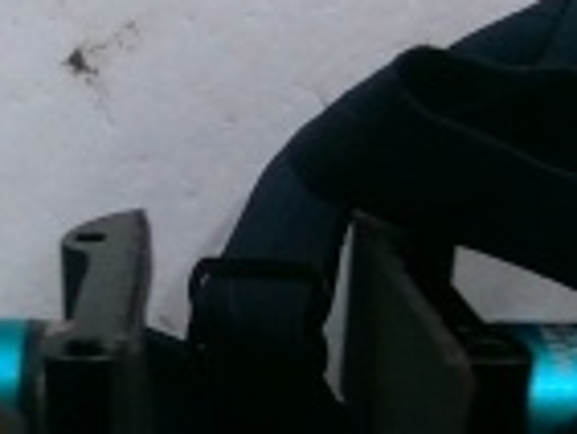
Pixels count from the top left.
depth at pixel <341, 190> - 3.5 inches
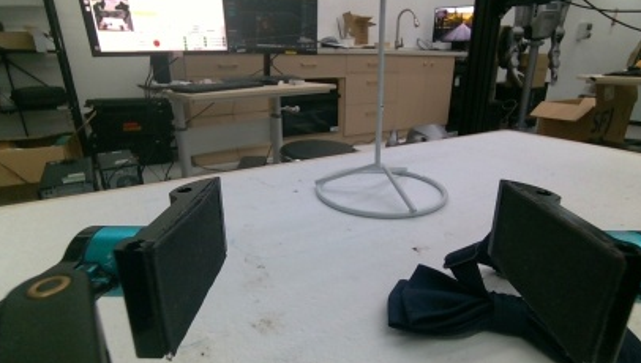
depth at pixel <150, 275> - 2.5 inches
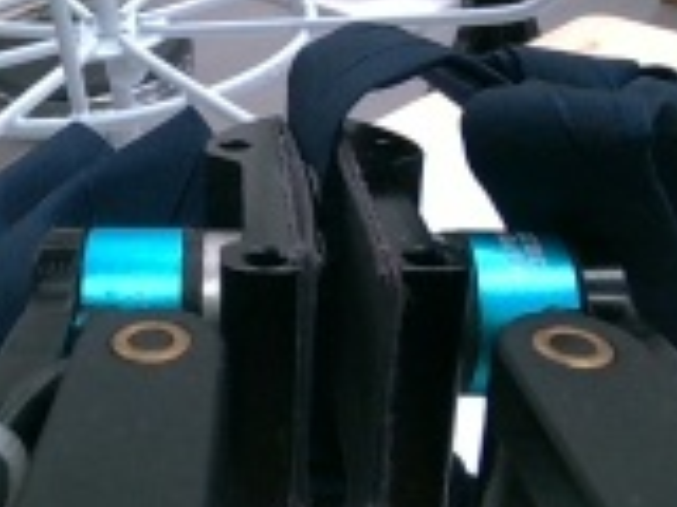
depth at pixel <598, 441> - 2.5 inches
